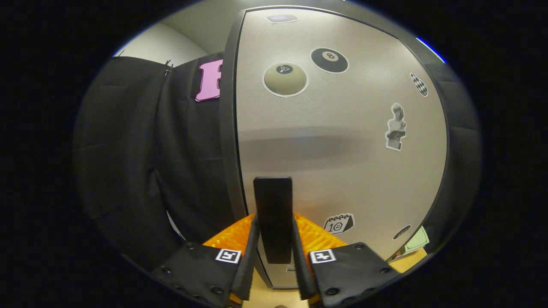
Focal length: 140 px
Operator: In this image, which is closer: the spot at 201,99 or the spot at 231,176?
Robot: spot at 231,176
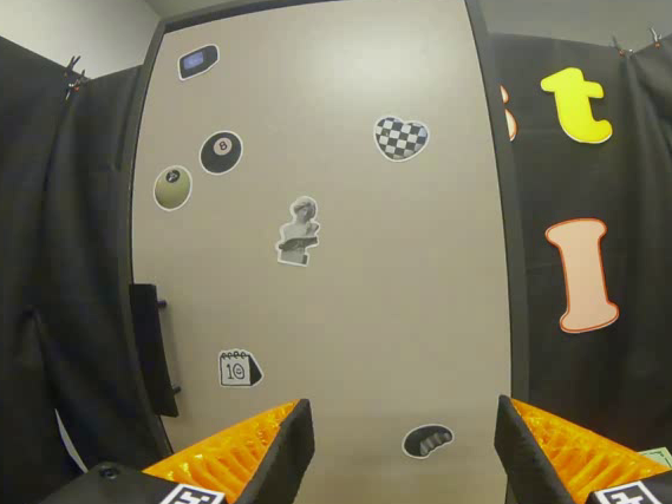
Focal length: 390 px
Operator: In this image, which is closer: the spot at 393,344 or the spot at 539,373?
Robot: spot at 393,344
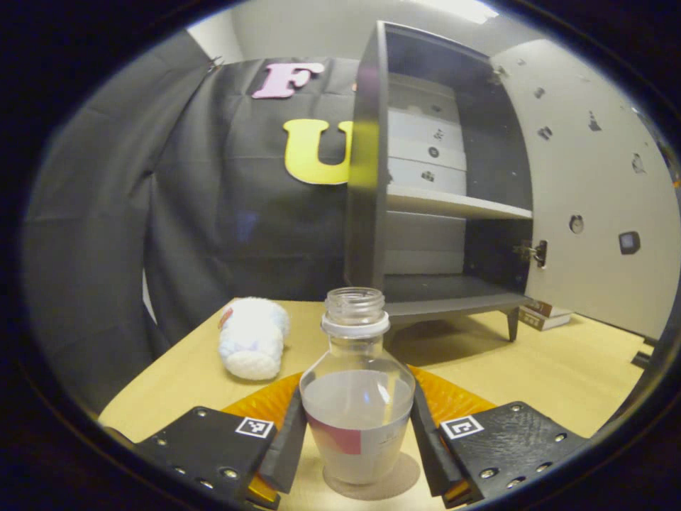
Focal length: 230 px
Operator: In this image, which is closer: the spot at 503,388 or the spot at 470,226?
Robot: spot at 503,388
